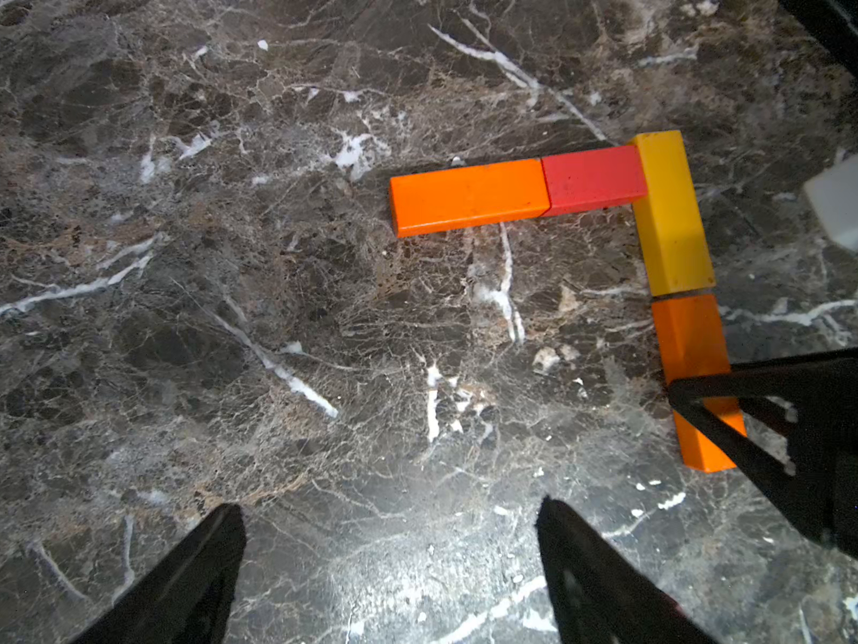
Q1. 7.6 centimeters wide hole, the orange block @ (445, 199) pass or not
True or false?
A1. True.

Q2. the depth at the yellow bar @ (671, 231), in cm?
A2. Maybe 20.9 centimeters.

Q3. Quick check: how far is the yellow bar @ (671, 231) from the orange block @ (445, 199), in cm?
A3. Around 13.3 centimeters, point to point.

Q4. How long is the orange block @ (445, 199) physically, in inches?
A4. About 3.5 inches.

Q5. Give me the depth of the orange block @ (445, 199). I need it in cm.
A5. Its depth is about 20.2 centimeters.

